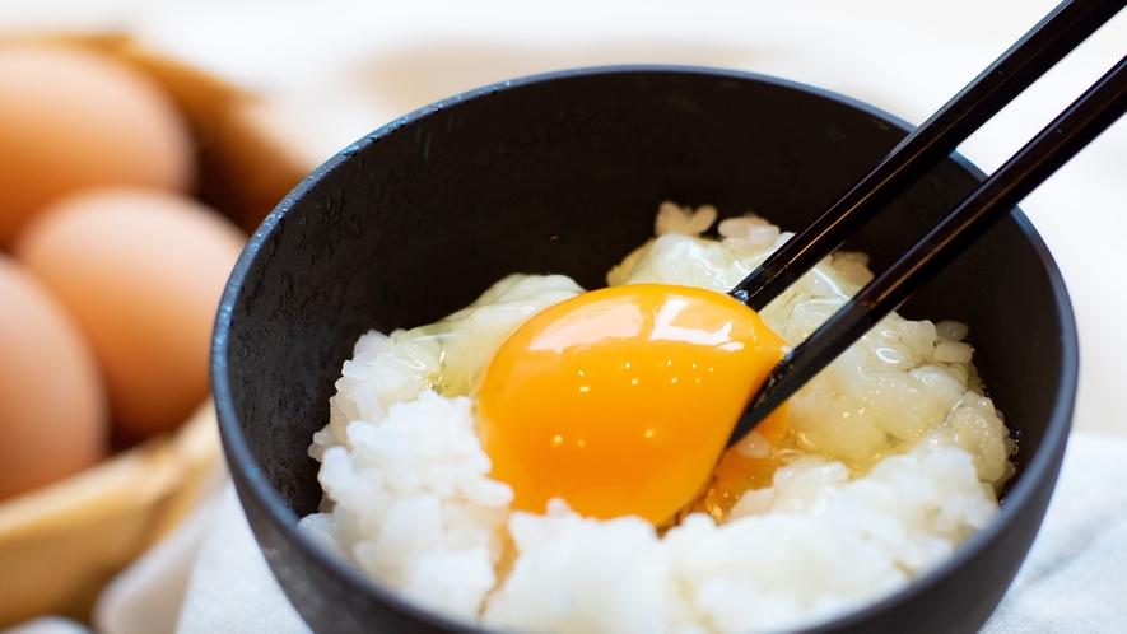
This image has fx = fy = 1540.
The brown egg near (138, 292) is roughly 5 centimeters across.
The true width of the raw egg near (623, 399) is 4 centimeters.
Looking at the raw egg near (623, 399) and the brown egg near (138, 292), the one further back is the brown egg.
